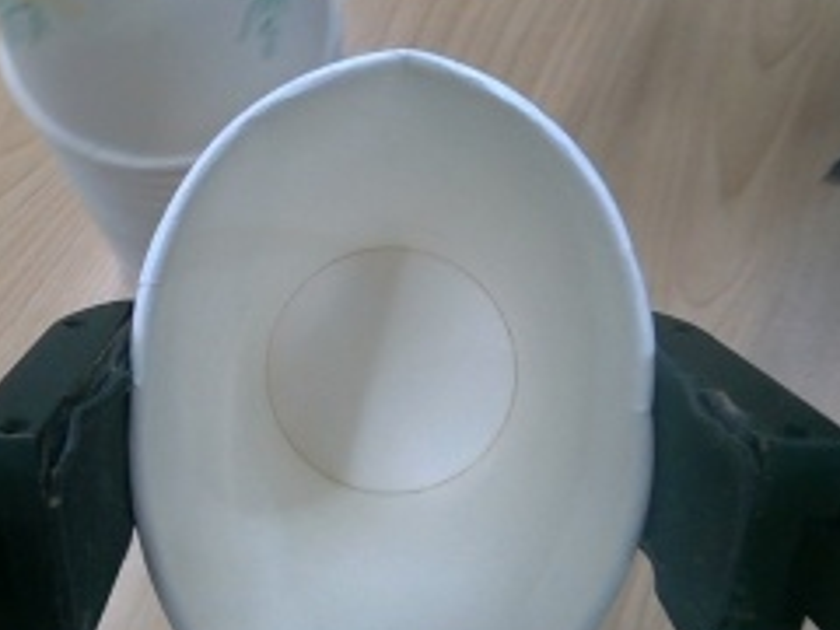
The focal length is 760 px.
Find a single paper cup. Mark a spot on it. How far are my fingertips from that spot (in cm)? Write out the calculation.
Where the fingertips would meet: at (386, 418), depth: about 11.4 cm
Single paper cup: at (390, 474), depth: about 11.2 cm
Forward = object depth - fingertip depth = 11.2 - 11.4 = -0.2 cm
Right of the fingertips: about 0.0 cm
Down from the fingertips: about 0.8 cm
Straight-line distance = sqrt(forward^2 + right^2 + down^2) = sqrt((-0.2)^2 + 0.0^2 + 0.8^2) = 0.8 cm
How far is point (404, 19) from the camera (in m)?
0.275
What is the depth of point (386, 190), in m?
0.101
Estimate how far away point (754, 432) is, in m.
0.070
